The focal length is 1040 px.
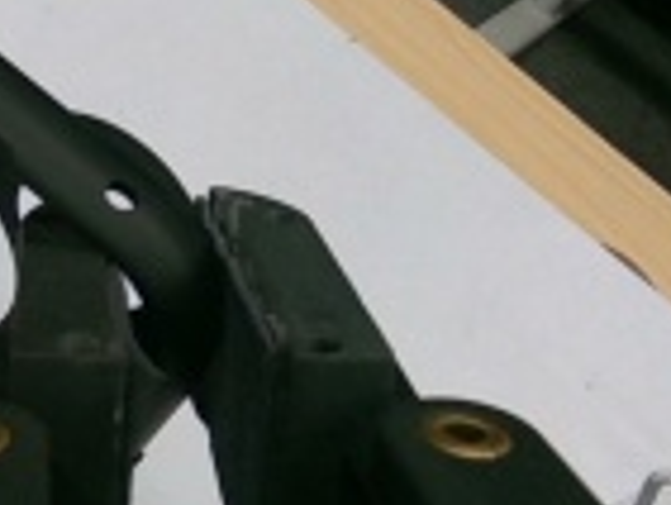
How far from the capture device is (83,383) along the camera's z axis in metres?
0.072

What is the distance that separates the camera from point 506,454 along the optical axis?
0.235 feet

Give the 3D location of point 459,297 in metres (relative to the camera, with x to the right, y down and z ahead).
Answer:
(0.041, 0.016, 0.387)

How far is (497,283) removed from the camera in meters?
0.401

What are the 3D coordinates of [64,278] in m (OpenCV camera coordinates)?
(-0.022, 0.002, 0.082)

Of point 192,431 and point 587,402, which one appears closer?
point 192,431

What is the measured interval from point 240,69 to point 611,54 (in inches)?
60.34

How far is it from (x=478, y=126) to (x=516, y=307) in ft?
0.381

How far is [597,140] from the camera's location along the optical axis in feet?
1.714

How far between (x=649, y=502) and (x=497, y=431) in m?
0.322

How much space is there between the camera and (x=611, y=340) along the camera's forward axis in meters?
0.412

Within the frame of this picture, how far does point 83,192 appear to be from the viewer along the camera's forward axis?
83mm

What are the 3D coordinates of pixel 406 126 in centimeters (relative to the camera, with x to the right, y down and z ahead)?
(2.6, -5.0, 42.7)

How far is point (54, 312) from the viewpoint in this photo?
0.077 m

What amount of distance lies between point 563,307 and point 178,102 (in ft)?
0.522

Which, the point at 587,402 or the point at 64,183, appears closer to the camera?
the point at 64,183

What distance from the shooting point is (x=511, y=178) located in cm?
43.9

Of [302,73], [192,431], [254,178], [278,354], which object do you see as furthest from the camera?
[302,73]

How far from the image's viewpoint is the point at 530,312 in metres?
0.400

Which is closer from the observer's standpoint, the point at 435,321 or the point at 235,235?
the point at 235,235

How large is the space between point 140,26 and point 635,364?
0.218 m

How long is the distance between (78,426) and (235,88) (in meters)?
0.329

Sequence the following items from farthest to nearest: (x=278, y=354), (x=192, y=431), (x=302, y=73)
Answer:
(x=302, y=73), (x=192, y=431), (x=278, y=354)
